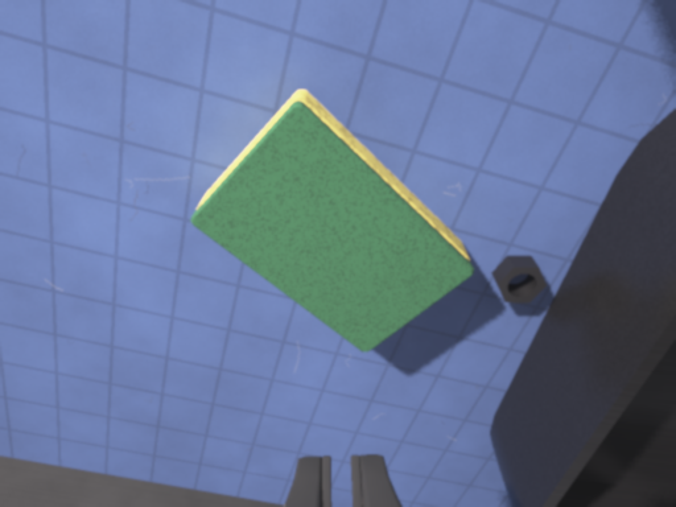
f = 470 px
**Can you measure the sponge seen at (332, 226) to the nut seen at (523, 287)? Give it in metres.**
0.100 m

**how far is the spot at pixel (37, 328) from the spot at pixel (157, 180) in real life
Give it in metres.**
0.112 m

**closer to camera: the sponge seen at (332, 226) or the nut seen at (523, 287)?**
the sponge

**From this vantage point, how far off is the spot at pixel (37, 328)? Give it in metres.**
0.238 m

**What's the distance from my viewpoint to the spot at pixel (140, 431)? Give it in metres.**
0.278 m

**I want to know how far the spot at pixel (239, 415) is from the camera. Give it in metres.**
0.270 m

